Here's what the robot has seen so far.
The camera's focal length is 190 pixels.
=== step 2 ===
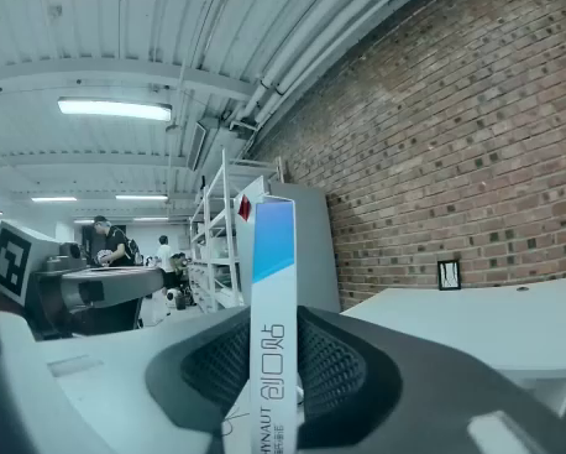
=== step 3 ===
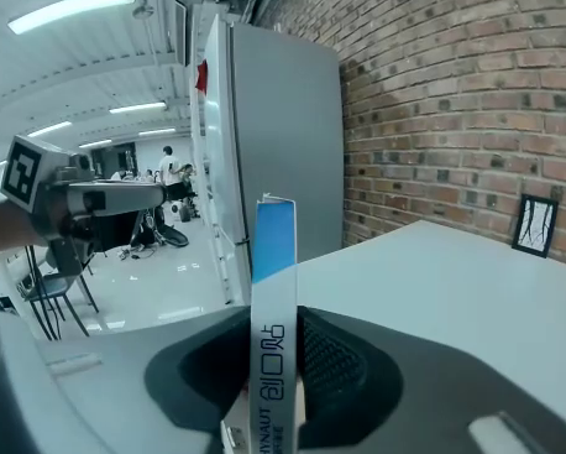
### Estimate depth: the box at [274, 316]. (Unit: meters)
0.09

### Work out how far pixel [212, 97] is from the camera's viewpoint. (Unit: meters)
0.57

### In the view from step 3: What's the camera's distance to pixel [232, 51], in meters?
0.47

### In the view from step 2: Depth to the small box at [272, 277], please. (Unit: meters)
0.10

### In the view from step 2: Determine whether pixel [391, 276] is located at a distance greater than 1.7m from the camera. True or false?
false

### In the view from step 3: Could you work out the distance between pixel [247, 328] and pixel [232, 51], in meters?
0.77

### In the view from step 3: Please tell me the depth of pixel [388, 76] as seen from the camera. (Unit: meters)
0.54

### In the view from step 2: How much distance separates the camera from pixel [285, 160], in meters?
1.91

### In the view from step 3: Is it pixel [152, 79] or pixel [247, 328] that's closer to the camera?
pixel [247, 328]

